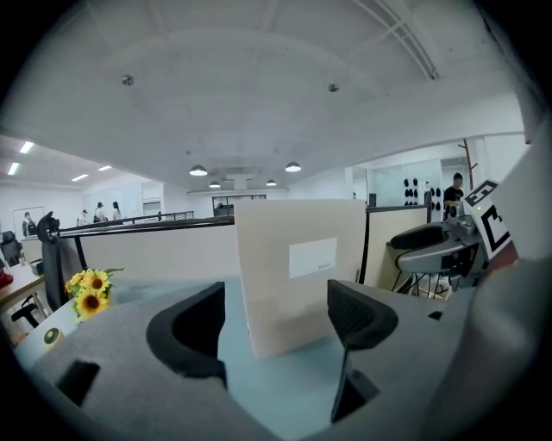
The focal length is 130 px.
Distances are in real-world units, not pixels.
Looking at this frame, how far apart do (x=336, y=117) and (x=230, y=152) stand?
12.800 ft

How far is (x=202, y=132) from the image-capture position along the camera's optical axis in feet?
10.329

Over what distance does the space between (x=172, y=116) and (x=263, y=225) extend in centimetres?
409.3

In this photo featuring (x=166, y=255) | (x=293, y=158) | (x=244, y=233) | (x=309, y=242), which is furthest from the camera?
(x=293, y=158)

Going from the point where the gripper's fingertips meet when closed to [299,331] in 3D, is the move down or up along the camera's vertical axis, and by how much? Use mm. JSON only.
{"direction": "down", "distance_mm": 173}

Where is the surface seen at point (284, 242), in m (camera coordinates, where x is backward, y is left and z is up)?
(-0.177, -0.013, -0.034)

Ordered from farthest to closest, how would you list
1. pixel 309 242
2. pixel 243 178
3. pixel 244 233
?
pixel 243 178
pixel 309 242
pixel 244 233

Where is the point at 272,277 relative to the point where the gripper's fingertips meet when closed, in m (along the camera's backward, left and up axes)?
(-0.068, 0.012, -0.034)

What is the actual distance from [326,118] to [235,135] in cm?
278.8

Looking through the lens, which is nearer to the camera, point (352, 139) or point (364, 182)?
point (352, 139)

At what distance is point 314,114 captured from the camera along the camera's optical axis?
285.5 centimetres

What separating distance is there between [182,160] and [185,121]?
2105mm

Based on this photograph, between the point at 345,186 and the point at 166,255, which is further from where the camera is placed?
the point at 345,186

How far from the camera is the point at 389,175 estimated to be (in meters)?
3.524

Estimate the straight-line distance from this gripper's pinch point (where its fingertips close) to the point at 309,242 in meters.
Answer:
0.092

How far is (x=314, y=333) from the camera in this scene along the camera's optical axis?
0.718 ft

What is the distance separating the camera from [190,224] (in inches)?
19.27

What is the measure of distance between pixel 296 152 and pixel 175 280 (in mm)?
5649

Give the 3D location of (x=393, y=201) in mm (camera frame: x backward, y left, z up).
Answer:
(-3485, -4031, 565)

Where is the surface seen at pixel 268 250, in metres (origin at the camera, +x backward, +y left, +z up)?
(-0.172, 0.009, -0.044)

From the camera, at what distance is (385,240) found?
34.58 inches

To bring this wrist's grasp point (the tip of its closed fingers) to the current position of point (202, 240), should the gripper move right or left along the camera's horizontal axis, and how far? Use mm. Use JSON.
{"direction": "left", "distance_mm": 313}

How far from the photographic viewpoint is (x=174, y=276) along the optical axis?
1.532ft

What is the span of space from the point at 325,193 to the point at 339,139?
7.123 ft

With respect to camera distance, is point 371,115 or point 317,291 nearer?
point 317,291

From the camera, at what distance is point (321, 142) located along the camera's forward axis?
155.04 inches

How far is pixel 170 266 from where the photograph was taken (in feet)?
1.508
